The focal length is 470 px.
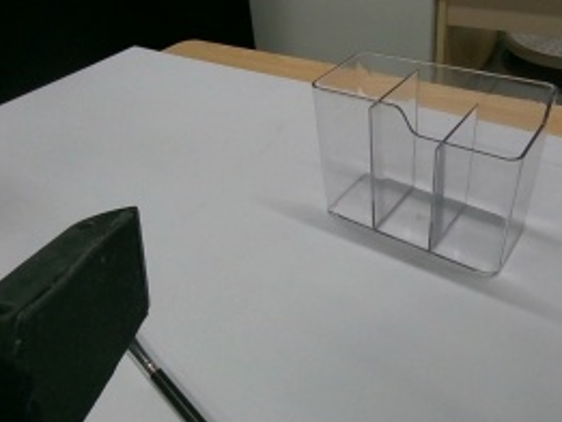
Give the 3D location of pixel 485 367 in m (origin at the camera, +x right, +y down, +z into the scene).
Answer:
(0.103, 0.079, 0.229)

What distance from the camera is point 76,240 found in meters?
0.076

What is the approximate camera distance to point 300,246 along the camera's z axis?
318 millimetres

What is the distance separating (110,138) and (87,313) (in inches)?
17.17

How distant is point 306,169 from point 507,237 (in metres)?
0.179

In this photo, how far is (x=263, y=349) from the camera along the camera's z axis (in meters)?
0.258

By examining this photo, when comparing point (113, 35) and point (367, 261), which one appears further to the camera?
point (113, 35)

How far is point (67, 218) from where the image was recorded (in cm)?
37.9

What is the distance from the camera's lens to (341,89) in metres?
0.297

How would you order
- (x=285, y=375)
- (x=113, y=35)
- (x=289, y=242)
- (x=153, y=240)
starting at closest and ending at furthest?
(x=285, y=375)
(x=289, y=242)
(x=153, y=240)
(x=113, y=35)

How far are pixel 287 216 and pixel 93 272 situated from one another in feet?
0.894

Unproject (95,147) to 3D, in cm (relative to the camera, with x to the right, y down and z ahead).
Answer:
(-17.9, -6.2, 46.7)

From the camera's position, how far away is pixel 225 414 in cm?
23.3

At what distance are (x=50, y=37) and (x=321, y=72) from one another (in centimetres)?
93.1

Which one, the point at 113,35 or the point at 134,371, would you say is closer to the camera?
the point at 134,371

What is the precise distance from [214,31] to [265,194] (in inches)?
54.12

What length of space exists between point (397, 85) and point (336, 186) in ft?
0.260

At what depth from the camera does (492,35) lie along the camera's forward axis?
183.7cm

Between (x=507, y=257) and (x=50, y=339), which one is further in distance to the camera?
(x=507, y=257)

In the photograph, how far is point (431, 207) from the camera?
269mm

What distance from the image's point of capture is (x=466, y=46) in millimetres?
1628

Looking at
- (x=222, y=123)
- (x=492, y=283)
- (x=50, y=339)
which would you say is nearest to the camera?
(x=50, y=339)

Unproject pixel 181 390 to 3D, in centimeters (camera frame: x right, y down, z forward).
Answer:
(-5.0, 9.2, 24.6)
